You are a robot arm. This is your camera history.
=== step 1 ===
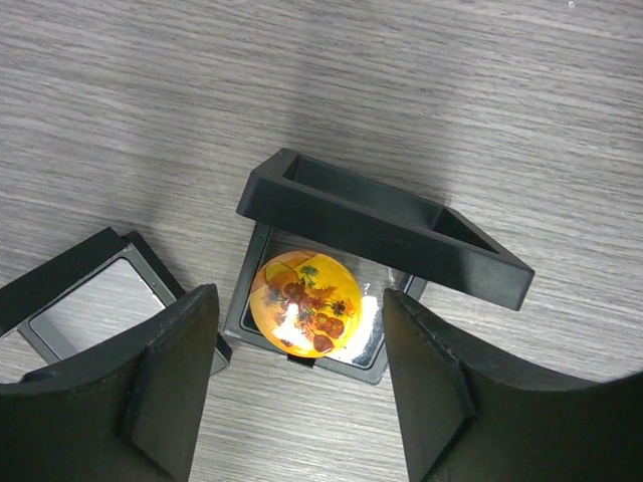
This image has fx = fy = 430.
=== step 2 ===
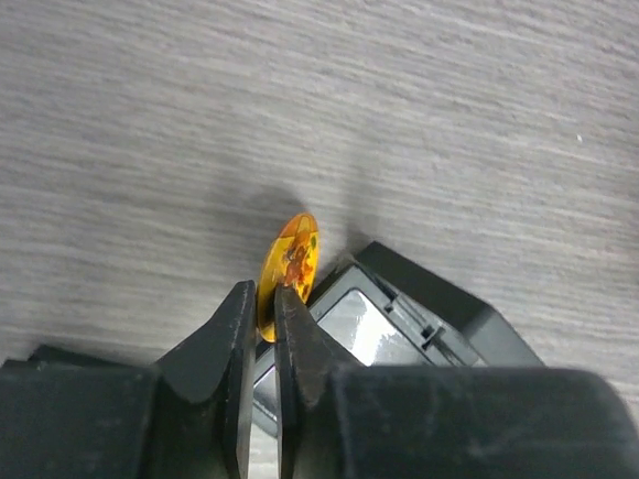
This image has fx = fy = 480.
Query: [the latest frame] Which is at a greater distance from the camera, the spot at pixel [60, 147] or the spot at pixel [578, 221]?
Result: the spot at pixel [578, 221]
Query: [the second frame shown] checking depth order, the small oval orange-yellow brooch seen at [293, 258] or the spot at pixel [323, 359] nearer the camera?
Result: the spot at pixel [323, 359]
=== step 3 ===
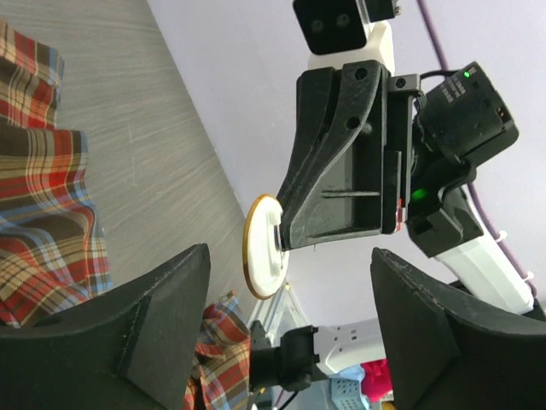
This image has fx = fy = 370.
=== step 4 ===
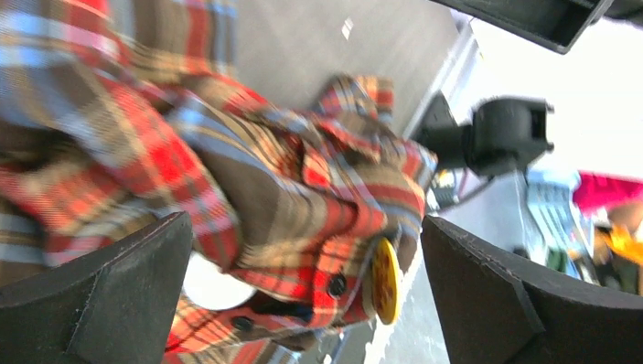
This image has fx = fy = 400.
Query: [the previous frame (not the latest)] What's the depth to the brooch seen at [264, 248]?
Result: 15.1 centimeters
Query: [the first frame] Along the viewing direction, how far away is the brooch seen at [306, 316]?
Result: 16.1 centimeters
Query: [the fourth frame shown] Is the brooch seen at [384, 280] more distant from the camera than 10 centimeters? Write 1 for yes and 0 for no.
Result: 1
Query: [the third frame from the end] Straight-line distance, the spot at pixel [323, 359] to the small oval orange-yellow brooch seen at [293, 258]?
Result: 6.7 centimeters
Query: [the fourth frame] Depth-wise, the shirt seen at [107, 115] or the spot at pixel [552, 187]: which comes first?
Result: the shirt seen at [107, 115]
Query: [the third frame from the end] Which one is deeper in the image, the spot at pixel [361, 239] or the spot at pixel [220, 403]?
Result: the spot at pixel [361, 239]
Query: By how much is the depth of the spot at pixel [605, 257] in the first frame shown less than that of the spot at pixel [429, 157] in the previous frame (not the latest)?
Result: 13.3 centimeters
